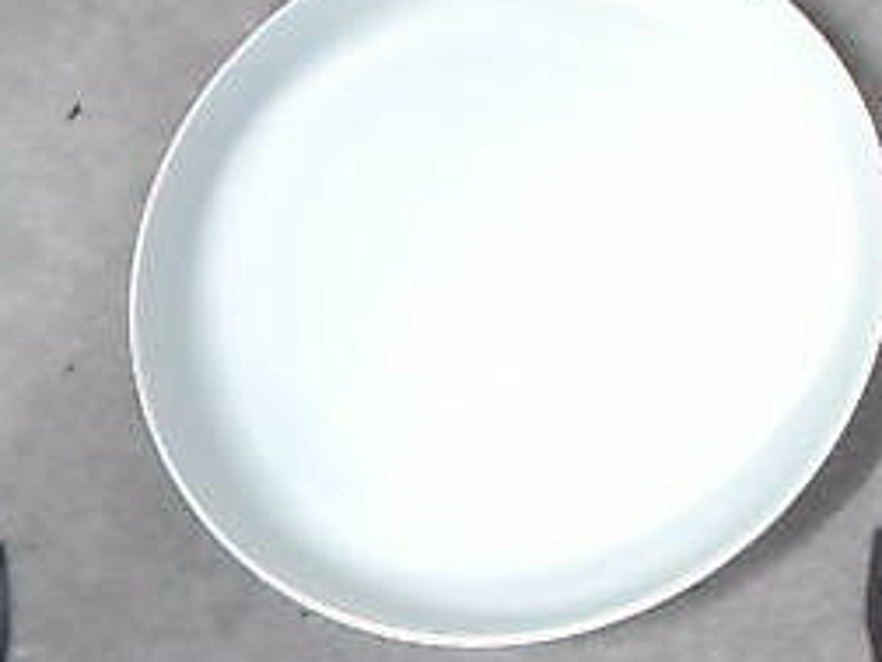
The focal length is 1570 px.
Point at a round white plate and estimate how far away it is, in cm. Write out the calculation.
Location: (516, 274)
Edge pixels: (236, 555), (785, 5)
Apparent span = sqrt((785 - 236)^2 + (555 - 5)^2) = 777 px
Real span: about 18.4 cm
Depth = focal length * real span / apparent span = 1570 * 18.4 / 777 = 37.2 cm
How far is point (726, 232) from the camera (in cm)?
37.3
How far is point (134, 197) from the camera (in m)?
0.431
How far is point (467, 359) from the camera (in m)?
0.379
